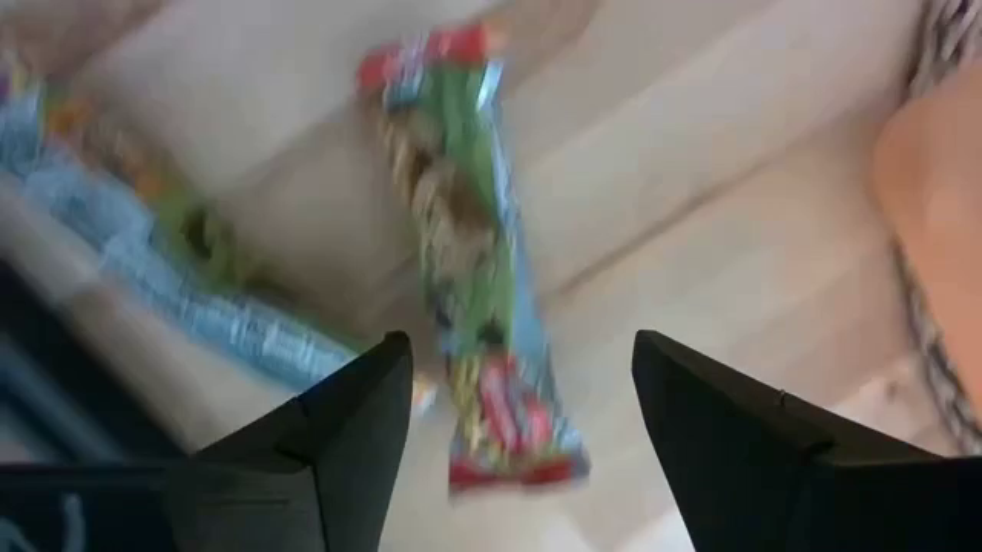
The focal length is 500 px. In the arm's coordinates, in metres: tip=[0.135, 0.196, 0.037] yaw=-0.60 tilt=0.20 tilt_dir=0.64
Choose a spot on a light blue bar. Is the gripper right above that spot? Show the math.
Light blue bar: pixel (183, 276)
Where the gripper would land: (523, 330)
Error right in the picture ~ -0.083 m
Error up in the picture ~ 0.016 m
Picture right, in the arm's axes = (cos(yaw), sin(yaw)) = (cos(-0.60), sin(-0.60)) = (0.825, -0.565)
Picture up, in the arm's axes = (-sin(yaw), cos(yaw)) = (0.565, 0.825)
Move = error right * picture right + error up * picture up = -0.083 * (0.825, -0.565) + 0.016 * (0.565, 0.825) = (-0.059, 0.060) m
Target = tip + move = (0.135, 0.196) + (-0.059, 0.060) = (0.076, 0.256) m
Distance to move = sqrt((-0.059)**2 + 0.060**2) = 0.084 m
Lined up (within 0.02 m)? 0.084 >= 0.02, so no
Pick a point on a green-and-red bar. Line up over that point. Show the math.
Green-and-red bar: pixel (467, 244)
Where the gripper would land: (523, 330)
Error right in the picture ~ -0.015 m
Error up in the picture ~ 0.022 m
Picture right, in the arm's axes = (cos(yaw), sin(yaw)) = (cos(-0.60), sin(-0.60)) = (0.825, -0.565)
Picture up, in the arm's axes = (-sin(yaw), cos(yaw)) = (0.565, 0.825)
Move = error right * picture right + error up * picture up = -0.015 * (0.825, -0.565) + 0.022 * (0.565, 0.825) = (0.000, 0.027) m
Target = tip + move = (0.135, 0.196) + (0.000, 0.027) = (0.135, 0.223) m
Distance to move = sqrt(0.000**2 + 0.027**2) = 0.027 m
Already lined up (within 0.02 m)? 0.027 >= 0.02, so no
